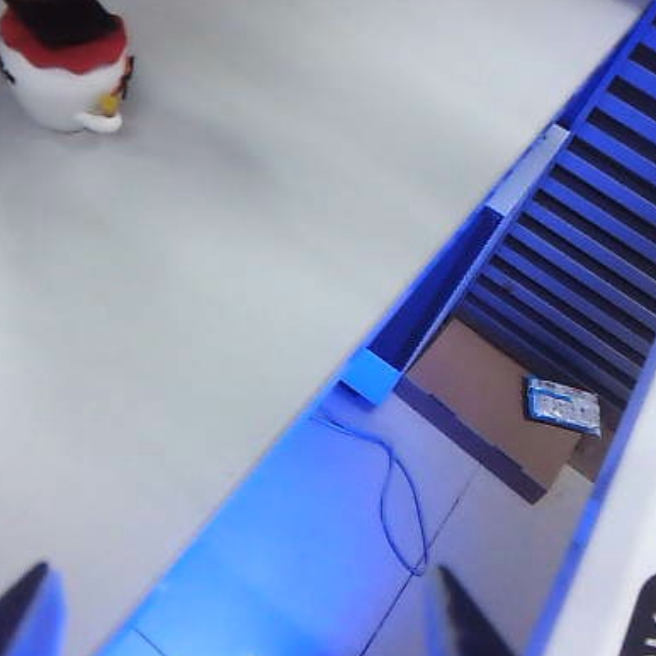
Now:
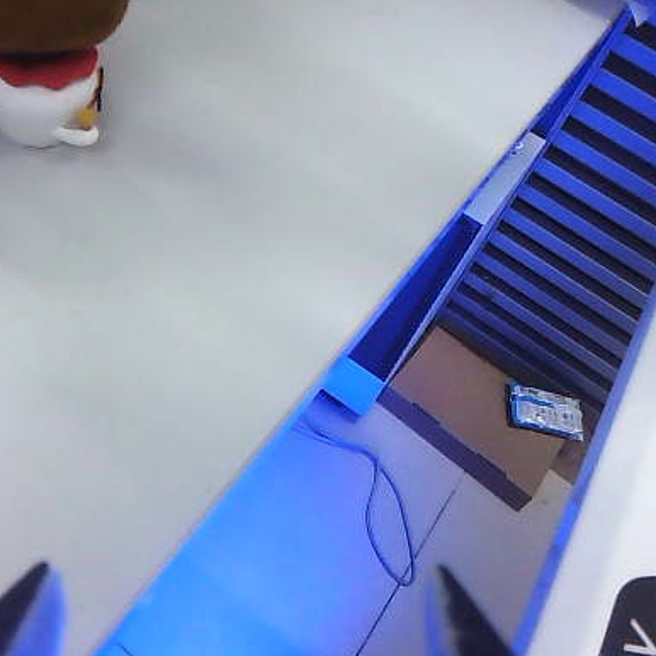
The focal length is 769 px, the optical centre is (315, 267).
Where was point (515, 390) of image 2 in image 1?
[532, 383]
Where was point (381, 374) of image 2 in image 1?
[398, 365]
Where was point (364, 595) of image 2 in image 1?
[377, 584]
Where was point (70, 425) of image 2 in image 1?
[94, 409]
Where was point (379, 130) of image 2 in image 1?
[405, 118]
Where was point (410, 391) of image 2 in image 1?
[426, 382]
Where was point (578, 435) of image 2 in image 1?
[595, 430]
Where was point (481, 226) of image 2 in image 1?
[502, 218]
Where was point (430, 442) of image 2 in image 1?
[446, 433]
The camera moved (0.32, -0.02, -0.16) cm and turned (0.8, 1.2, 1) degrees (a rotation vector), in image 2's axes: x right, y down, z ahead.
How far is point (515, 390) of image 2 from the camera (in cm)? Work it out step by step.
In image 1: (532, 383)
Lens distortion: small
Corrected for the turn = (532, 383) rotated by (-0.8, -1.2, -1) degrees = (517, 390)
Parallax in x = 517 − 515 = 2 px, too small to triangulate
Depth by eye ≈ 127.8 cm
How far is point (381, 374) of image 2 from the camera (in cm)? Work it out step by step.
In image 1: (398, 365)
Lens distortion: small
Corrected for the turn = (398, 365) rotated by (-0.8, -1.2, -1) degrees = (384, 374)
Parallax in x = 384 − 381 = 3 px, too small to triangulate
Depth by eye ≈ 114.9 cm
